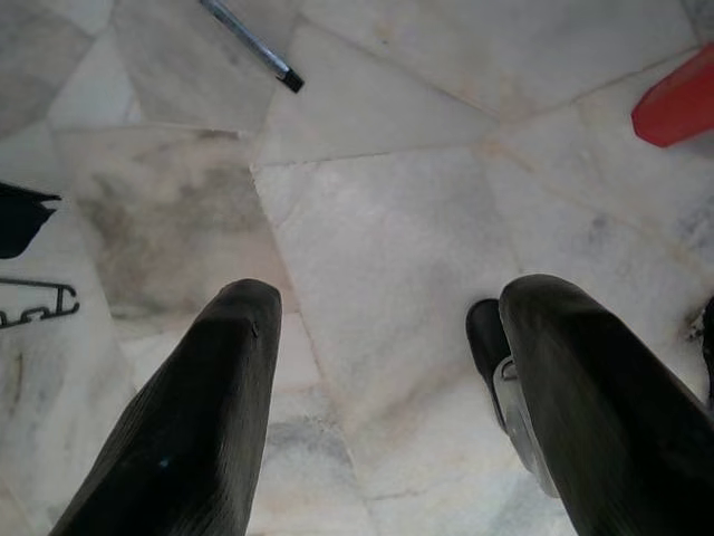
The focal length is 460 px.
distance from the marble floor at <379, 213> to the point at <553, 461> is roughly 23 inches
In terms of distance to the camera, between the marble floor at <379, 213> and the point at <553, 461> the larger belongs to the marble floor at <379, 213>.
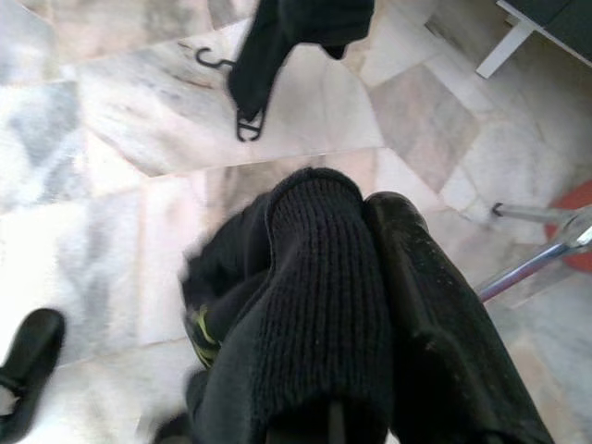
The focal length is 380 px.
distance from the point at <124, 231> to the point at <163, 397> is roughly 11 inches
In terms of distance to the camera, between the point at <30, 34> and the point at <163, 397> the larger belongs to the point at <30, 34>.
